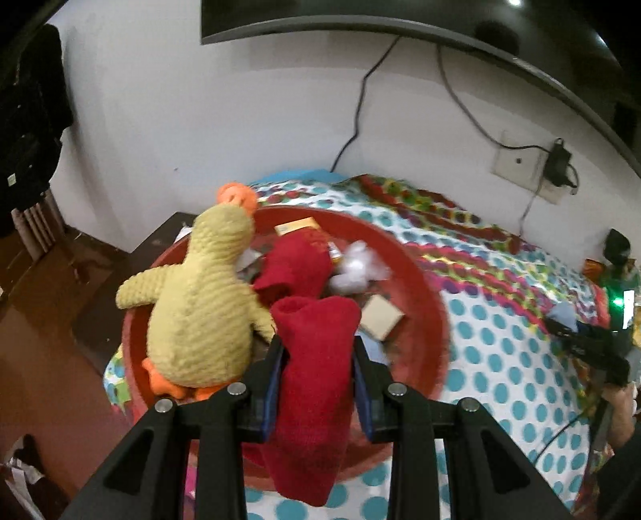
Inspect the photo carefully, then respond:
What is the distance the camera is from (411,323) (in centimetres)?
24.8

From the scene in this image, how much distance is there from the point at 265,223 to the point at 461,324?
0.942 ft

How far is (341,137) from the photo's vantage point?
38.9 centimetres

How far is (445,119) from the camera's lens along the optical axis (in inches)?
11.79

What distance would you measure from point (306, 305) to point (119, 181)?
1013mm

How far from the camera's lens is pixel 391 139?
362 mm

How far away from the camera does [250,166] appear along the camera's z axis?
0.489 metres

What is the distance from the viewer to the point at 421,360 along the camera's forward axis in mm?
213

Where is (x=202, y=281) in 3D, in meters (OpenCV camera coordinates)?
(-0.090, 0.004, 0.180)

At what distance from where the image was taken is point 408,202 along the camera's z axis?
42.1 cm

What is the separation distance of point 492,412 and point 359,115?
46.1 cm

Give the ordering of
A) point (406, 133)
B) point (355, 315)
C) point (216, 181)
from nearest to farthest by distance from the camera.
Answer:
point (355, 315) → point (406, 133) → point (216, 181)

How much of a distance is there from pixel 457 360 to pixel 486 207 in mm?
319

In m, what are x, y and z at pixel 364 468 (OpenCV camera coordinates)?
(0.032, 0.127, 0.123)

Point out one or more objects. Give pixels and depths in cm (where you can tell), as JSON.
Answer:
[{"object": "plush duck", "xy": [200, 303], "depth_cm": 17.0}, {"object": "red basin", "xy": [433, 320], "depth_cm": 22.4}, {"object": "television", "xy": [360, 20]}]

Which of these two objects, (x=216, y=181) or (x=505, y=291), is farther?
(x=216, y=181)

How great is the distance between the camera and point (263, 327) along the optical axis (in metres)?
0.213

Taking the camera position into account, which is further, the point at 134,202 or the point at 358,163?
the point at 134,202
